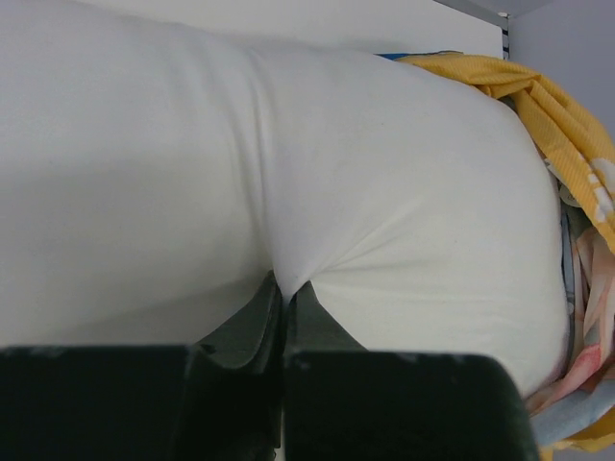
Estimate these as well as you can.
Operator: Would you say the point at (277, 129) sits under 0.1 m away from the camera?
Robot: No
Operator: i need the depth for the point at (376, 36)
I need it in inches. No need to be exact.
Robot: 18
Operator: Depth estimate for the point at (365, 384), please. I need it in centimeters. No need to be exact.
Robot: 3
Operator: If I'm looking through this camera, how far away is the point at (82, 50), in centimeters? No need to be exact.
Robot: 19
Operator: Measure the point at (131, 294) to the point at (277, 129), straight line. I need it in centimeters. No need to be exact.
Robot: 11
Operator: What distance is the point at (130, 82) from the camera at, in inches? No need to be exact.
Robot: 7
